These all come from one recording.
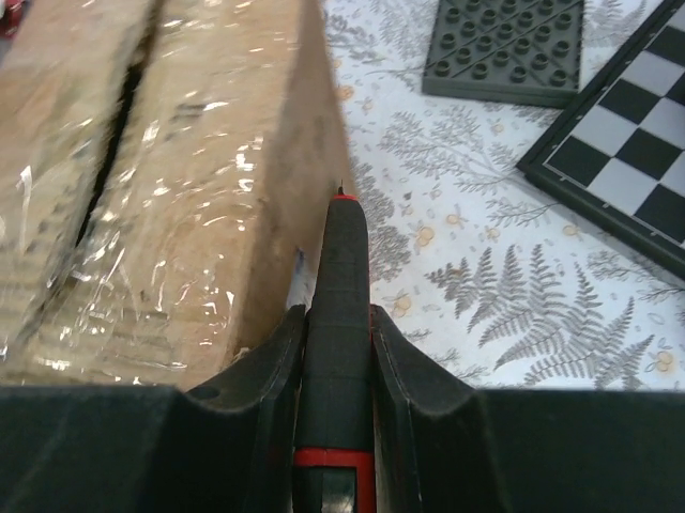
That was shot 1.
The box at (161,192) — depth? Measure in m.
0.117 meters.
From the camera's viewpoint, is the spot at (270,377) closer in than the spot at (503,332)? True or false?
True.
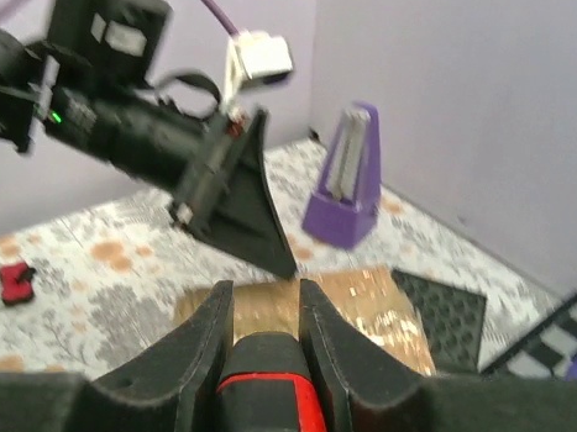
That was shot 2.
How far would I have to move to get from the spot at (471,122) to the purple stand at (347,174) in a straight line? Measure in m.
0.210 meters.
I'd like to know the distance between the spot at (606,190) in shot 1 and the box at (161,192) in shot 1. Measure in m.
0.310 meters.
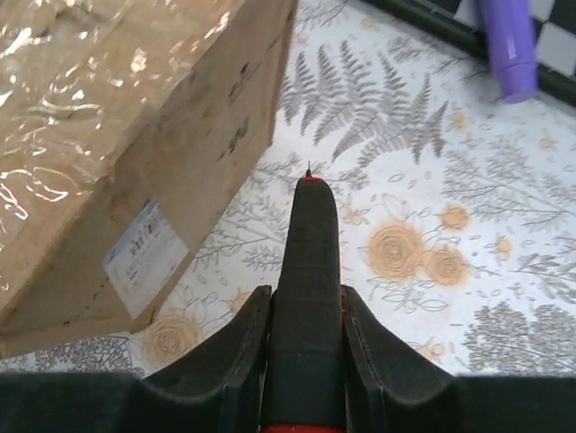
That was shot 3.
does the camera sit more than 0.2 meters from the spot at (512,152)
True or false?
True.
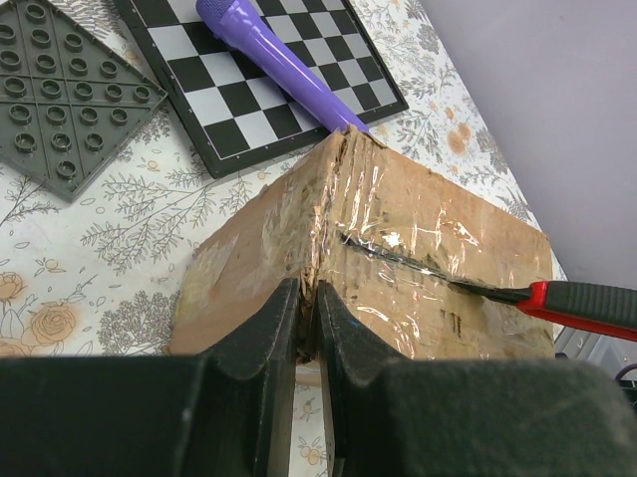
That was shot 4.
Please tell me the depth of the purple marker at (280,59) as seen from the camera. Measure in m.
0.393 meters.
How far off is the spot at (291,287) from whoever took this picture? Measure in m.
0.134 meters.
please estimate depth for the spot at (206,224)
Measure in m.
0.359 meters.
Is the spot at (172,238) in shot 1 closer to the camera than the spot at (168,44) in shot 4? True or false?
True.
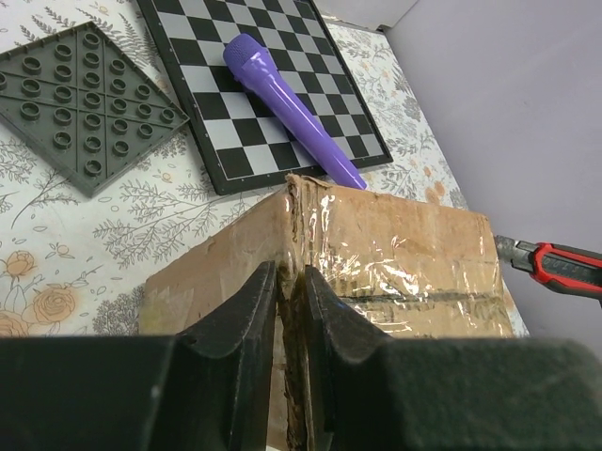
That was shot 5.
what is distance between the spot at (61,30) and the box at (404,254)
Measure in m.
0.392 meters.
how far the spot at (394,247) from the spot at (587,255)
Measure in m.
0.170 meters.
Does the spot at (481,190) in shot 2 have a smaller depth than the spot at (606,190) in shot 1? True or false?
False.
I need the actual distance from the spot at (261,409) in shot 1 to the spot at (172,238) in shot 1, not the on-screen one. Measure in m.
0.064 meters.
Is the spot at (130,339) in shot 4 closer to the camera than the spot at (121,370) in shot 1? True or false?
False.
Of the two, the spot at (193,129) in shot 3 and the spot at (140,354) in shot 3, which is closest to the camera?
The spot at (193,129) in shot 3.
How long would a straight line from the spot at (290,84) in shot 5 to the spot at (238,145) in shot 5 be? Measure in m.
0.147 meters.
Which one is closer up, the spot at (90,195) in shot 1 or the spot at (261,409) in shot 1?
The spot at (261,409) in shot 1.
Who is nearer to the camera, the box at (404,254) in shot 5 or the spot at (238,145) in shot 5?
The box at (404,254) in shot 5.
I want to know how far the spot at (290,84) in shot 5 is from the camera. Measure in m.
0.496 meters.
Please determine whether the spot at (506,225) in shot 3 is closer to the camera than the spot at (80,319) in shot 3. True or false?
False.
